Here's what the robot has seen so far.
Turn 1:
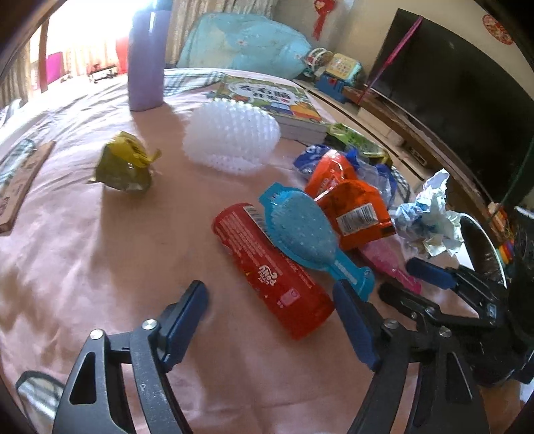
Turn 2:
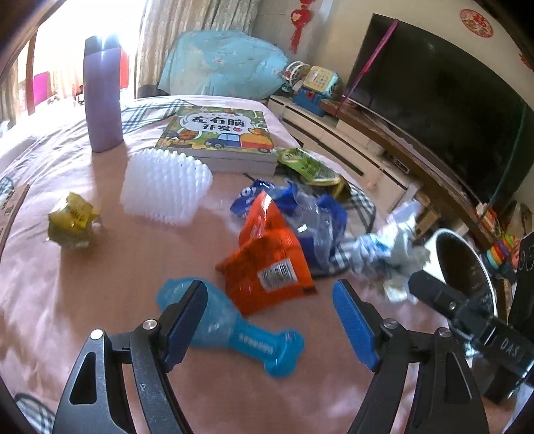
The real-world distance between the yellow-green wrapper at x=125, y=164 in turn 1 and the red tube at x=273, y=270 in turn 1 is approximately 0.151 m.
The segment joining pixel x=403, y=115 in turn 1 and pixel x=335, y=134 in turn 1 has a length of 1.094 m.
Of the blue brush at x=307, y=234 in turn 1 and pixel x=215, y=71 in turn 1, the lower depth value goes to the blue brush at x=307, y=234 in turn 1.
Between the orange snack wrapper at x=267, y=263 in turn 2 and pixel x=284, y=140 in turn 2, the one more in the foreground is the orange snack wrapper at x=267, y=263 in turn 2.
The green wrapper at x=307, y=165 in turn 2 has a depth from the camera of 0.259 m.
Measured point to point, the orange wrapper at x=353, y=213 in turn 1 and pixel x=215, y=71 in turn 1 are 0.507 m apart.
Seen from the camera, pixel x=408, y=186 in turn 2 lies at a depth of 0.831 m.
